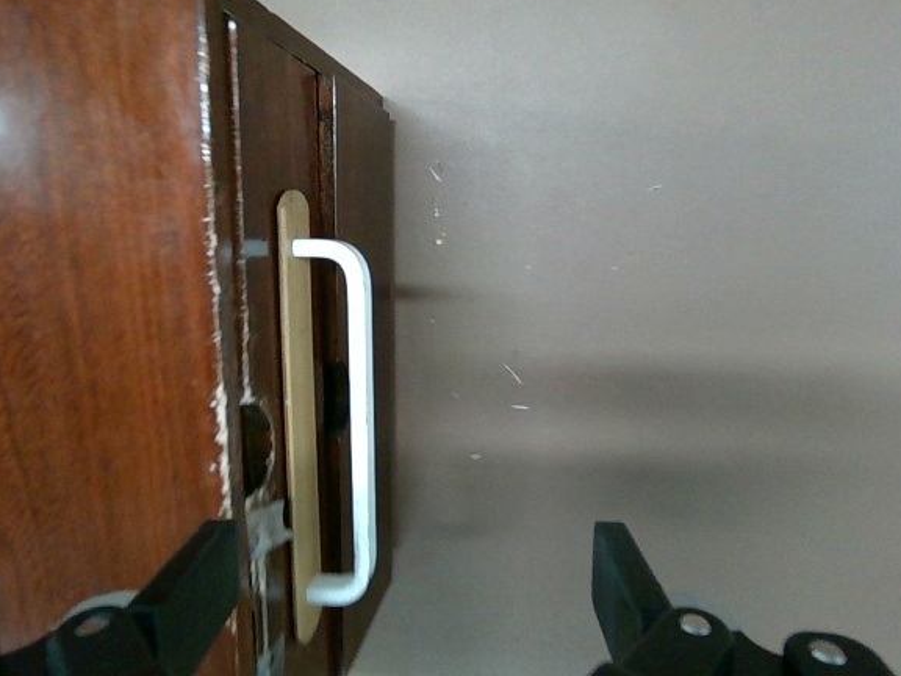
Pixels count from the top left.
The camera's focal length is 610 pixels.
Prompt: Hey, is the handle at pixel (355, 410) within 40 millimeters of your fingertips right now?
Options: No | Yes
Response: No

